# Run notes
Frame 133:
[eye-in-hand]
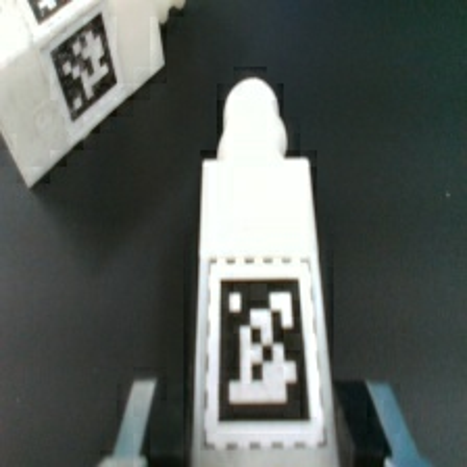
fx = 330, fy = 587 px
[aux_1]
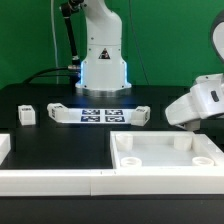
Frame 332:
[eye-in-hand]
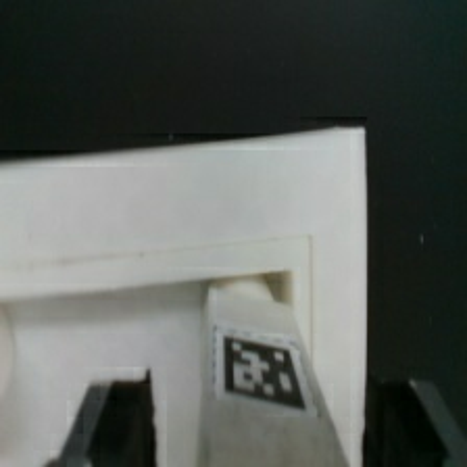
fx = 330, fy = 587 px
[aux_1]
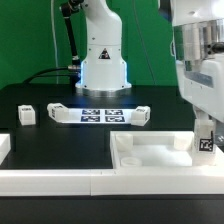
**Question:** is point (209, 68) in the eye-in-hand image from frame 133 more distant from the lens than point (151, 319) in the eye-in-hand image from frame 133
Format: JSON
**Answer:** {"answer": true}

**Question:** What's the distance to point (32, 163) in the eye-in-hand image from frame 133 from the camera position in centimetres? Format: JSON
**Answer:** {"answer_cm": 13.1}

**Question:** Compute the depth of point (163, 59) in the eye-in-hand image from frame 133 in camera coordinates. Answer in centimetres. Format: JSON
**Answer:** {"answer_cm": 15.8}

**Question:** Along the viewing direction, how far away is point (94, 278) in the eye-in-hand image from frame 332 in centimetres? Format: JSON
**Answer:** {"answer_cm": 11.9}

